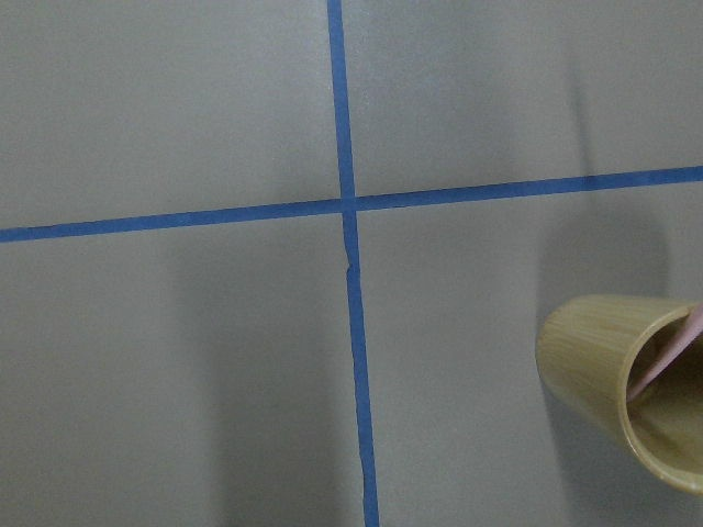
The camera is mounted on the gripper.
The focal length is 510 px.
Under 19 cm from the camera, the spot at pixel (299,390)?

No

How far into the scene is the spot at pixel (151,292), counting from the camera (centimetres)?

37.2 cm

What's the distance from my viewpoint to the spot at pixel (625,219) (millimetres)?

347 mm

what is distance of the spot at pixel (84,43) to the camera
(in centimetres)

37.7 cm

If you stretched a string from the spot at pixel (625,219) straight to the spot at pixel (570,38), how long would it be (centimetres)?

13.0 cm

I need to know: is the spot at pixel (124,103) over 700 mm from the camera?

No

